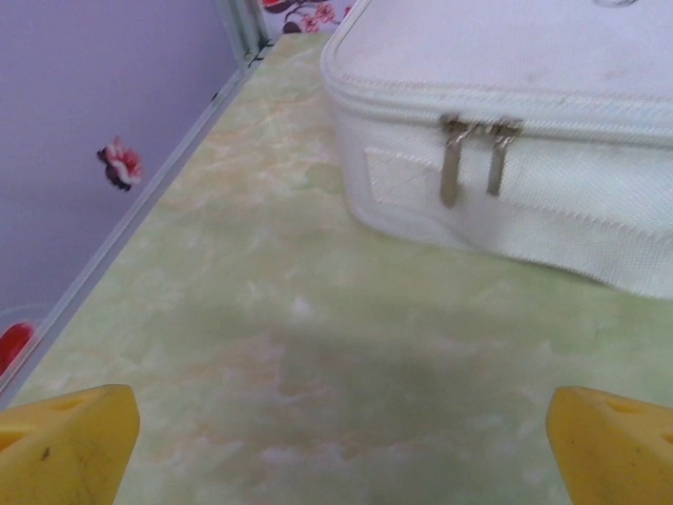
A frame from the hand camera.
From the lens, the white zipped case located at (505, 158) is about 153 mm away.
Between the table located at (263, 347) and the point at (137, 278), the one more in the foreground is the table located at (263, 347).
The estimated distance from the white zipped case located at (505, 158) to the table located at (263, 347) is 137 mm.
Seen from the camera, the point at (18, 195) lies at a depth of 271 mm.
For the point at (318, 446) versus the point at (108, 356), closer to the camera is the point at (318, 446).
The point at (318, 446) and the point at (108, 356) are 123 mm apart.
The range from the camera to the point at (351, 457) is 165 mm.
From the lens, the point at (453, 34) is about 173 mm away.
